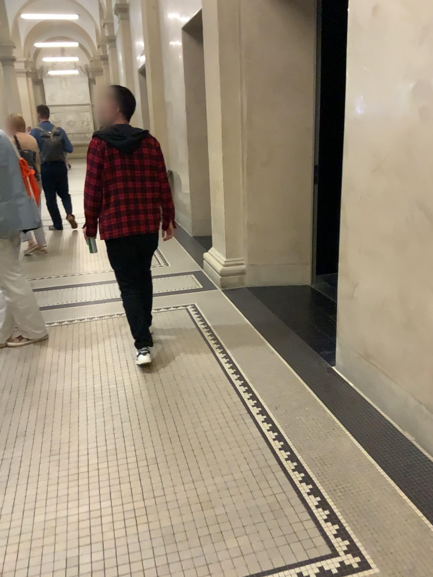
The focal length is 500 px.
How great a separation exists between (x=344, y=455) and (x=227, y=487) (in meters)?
0.58

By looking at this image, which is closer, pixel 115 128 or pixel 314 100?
pixel 115 128

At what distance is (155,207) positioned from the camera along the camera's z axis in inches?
128

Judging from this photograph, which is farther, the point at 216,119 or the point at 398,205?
the point at 216,119

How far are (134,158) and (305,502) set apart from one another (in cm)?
217

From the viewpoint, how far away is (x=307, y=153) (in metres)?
4.46

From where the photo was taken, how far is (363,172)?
8.42ft

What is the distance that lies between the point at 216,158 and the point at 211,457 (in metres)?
2.99

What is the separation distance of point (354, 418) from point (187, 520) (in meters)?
1.08

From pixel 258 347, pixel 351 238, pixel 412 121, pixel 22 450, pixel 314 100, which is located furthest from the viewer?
pixel 314 100

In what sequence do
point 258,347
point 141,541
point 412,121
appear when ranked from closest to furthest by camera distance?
point 141,541 → point 412,121 → point 258,347

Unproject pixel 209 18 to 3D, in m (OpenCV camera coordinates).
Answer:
(-0.06, -2.35, 4.31)

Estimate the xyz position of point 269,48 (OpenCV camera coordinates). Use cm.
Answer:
(45, -202, 417)

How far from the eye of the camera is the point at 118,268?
3.26m

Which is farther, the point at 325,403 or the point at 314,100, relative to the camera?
the point at 314,100

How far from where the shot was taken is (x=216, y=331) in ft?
12.5

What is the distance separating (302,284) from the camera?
477cm

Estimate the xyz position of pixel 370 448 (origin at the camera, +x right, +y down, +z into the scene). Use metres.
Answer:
(0.73, 0.76, 2.38)

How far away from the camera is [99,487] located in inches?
86.3

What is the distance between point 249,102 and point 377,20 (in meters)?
2.13

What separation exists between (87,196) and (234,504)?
205 cm

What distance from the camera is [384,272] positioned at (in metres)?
2.48

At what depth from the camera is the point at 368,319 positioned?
269 centimetres
